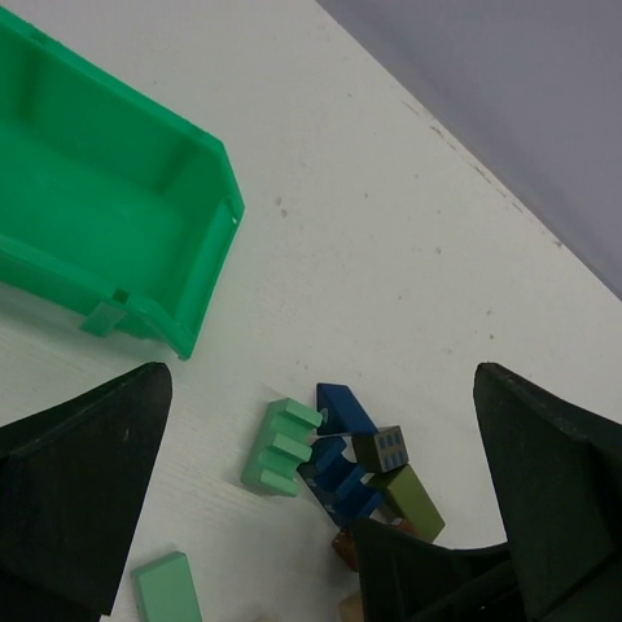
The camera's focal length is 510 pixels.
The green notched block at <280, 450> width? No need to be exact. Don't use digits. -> Four centimetres
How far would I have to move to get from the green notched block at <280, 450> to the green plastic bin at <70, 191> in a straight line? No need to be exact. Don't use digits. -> Twenty-two centimetres
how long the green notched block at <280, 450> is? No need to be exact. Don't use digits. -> Six centimetres
